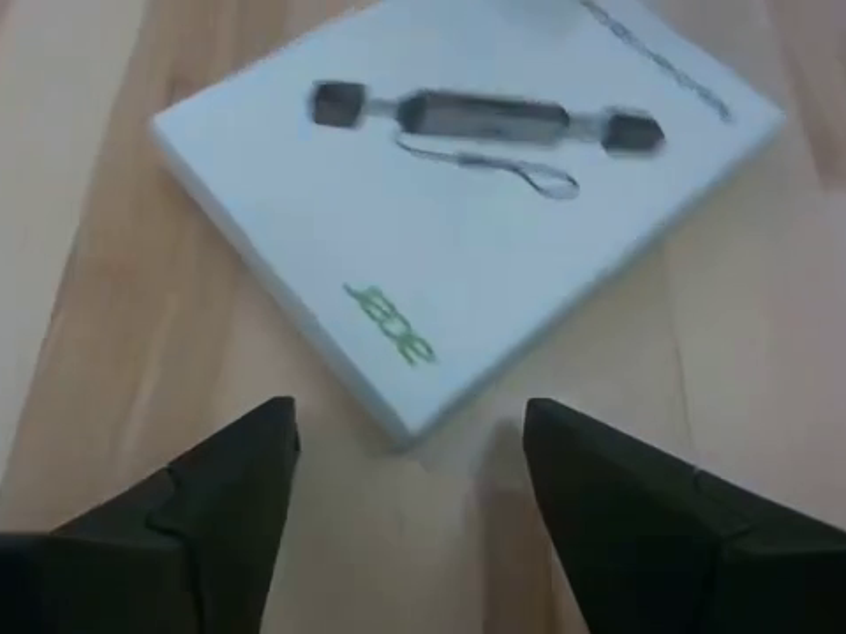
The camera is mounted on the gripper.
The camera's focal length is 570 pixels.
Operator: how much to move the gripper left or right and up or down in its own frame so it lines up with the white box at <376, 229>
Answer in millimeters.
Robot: 7 mm to the left, 32 mm up
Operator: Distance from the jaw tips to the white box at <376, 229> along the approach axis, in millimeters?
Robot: Approx. 20 mm
